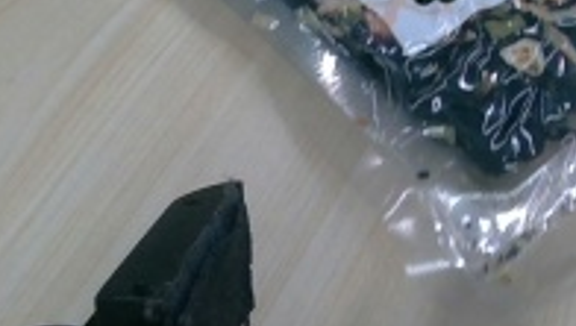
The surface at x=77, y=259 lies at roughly 151 mm from the camera.
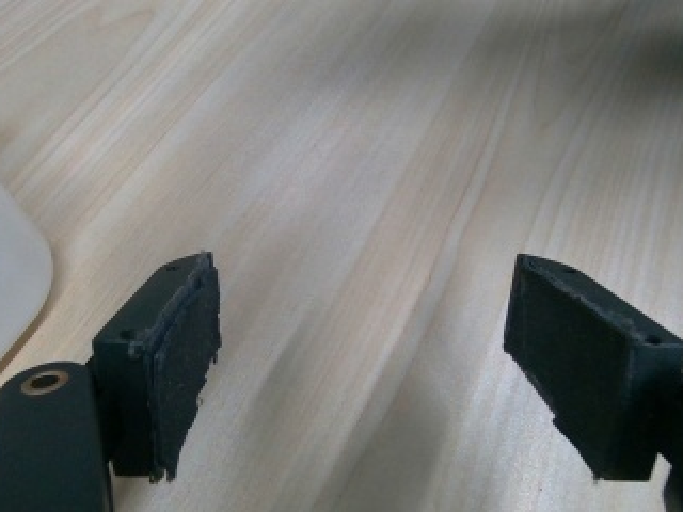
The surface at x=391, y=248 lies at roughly 149 mm from the camera.
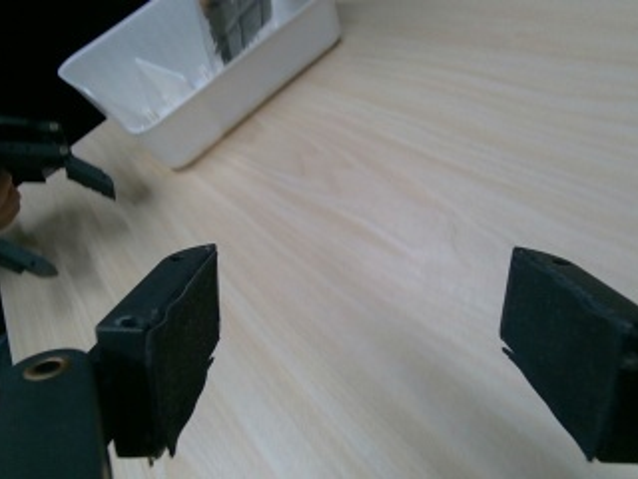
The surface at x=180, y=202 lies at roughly 352 mm from the camera.
